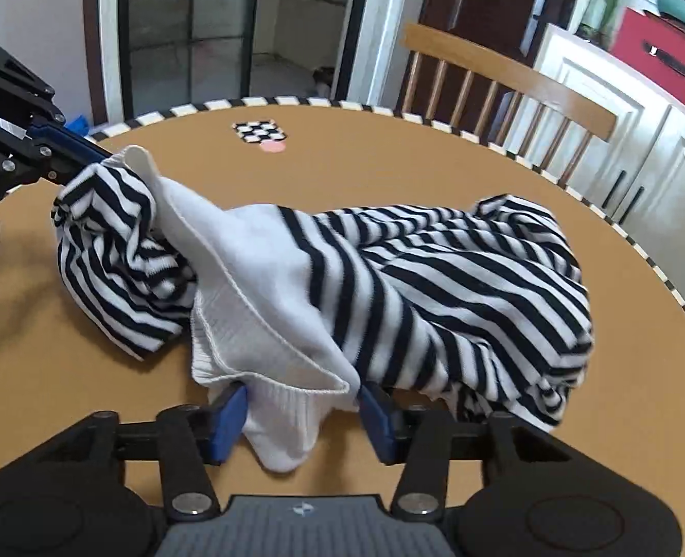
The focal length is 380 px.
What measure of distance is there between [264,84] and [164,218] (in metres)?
2.75

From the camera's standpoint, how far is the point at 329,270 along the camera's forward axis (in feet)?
0.55

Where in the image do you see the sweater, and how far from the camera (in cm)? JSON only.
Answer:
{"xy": [448, 284], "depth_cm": 19.4}

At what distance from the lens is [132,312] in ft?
0.57

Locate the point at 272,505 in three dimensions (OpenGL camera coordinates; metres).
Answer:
(-0.010, -0.036, -0.052)

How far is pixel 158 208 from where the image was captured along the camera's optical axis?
0.551ft

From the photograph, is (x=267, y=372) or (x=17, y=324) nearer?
(x=267, y=372)

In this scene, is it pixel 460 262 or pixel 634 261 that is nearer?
pixel 460 262

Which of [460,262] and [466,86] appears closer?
[460,262]

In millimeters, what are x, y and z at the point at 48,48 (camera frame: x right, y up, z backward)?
(-1062, 902, -923)

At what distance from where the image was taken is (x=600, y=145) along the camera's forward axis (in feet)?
2.93

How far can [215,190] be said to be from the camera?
1.042 ft

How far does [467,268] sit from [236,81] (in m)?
2.05

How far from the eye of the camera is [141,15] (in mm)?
1209

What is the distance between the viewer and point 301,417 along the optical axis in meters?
0.14

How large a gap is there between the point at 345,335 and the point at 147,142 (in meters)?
0.33

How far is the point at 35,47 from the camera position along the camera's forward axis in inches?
34.33

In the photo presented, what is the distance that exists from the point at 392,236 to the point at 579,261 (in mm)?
266
